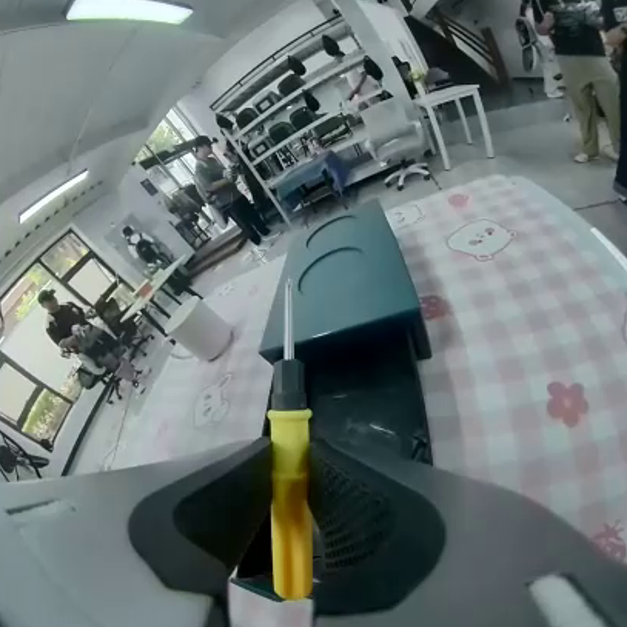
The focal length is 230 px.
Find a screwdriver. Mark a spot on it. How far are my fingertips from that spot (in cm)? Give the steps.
Where the fingertips would meet: pixel (279, 439), depth ≈ 10.7 cm
Screwdriver: pixel (291, 521), depth ≈ 8.7 cm
Forward = object depth - fingertip depth = 8.7 - 10.7 = -2.0 cm
Right of the fingertips ≈ 0.6 cm
Down from the fingertips ≈ 3.3 cm
Straight-line distance = sqrt(forward^2 + right^2 + down^2) = sqrt((-2.0)^2 + 0.6^2 + 3.3^2) = 3.9 cm
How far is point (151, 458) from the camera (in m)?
0.325
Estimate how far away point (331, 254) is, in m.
0.267
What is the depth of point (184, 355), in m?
0.486
